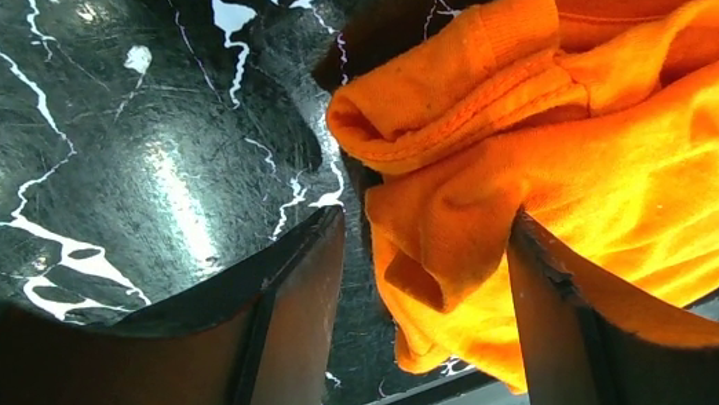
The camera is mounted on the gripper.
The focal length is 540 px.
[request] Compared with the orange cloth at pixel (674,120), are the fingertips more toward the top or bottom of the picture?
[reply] bottom
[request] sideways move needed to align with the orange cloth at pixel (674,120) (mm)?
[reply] right: 61
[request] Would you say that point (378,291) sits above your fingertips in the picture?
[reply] no
